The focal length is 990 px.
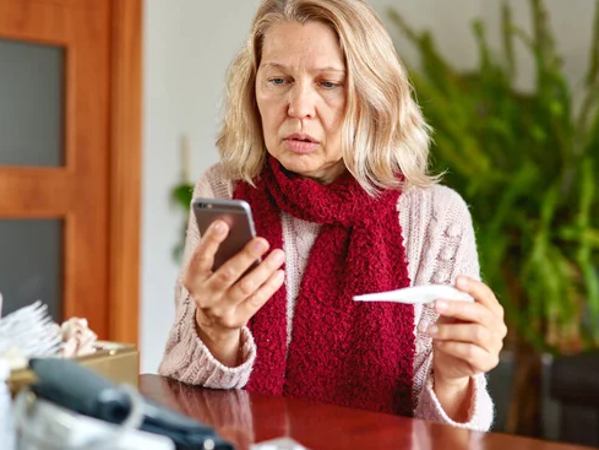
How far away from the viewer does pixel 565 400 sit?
321 centimetres

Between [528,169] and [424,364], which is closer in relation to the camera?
[424,364]

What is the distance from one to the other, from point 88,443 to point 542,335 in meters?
3.31

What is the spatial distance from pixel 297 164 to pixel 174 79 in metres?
1.92

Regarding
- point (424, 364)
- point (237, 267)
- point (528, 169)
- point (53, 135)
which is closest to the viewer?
point (237, 267)

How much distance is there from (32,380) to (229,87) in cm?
91

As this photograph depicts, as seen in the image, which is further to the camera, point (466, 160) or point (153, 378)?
point (466, 160)

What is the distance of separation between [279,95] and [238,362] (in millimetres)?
471

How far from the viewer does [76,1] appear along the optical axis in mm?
3235

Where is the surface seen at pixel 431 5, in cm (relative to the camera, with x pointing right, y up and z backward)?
(63, 104, -471)

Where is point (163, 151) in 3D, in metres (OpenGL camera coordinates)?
(-0.48, 0.26, -3.52)

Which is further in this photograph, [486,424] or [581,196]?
[581,196]

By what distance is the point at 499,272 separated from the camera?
13.0 ft

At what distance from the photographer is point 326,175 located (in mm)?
1829

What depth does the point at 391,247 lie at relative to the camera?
178 centimetres

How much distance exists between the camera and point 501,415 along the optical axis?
407cm

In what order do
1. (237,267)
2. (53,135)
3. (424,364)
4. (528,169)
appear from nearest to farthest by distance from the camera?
(237,267) < (424,364) < (53,135) < (528,169)

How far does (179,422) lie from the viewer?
3.47 ft

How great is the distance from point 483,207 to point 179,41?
1.39 metres

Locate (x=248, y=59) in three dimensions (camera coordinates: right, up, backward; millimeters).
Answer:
(-95, 304, -1823)

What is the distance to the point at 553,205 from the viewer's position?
3801 mm

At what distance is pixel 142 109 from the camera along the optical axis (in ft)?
11.2

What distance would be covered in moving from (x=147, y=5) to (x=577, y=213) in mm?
1823
